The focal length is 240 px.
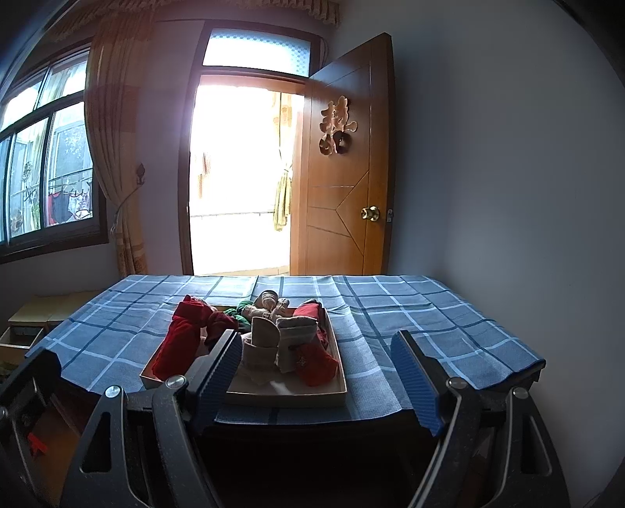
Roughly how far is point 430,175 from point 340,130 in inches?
21.62

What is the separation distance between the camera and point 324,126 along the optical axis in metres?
1.17

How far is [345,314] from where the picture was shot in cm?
55.0

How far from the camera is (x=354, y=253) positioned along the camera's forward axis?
3.727ft

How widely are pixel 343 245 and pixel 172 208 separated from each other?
1010 mm

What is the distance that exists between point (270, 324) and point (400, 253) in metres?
0.78

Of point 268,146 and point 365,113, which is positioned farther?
point 268,146

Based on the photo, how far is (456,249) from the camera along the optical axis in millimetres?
733

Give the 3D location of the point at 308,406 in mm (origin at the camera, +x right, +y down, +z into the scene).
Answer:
(-9, 180, 278)

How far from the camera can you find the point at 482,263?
0.64m

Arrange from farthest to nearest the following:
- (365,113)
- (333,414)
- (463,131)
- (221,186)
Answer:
(221,186) → (365,113) → (463,131) → (333,414)

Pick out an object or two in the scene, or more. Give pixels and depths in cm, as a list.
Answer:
- drawer [289,397]: 27.3 cm
- table [449,324]: 49.7 cm

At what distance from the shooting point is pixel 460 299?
2.059 ft

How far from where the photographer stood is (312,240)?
146.5cm

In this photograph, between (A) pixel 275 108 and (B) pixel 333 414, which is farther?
(A) pixel 275 108

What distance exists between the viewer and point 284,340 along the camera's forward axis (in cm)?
33.7

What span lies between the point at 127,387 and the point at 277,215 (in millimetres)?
2861

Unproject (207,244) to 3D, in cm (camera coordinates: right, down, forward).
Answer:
(-124.5, -29.2, 257.4)
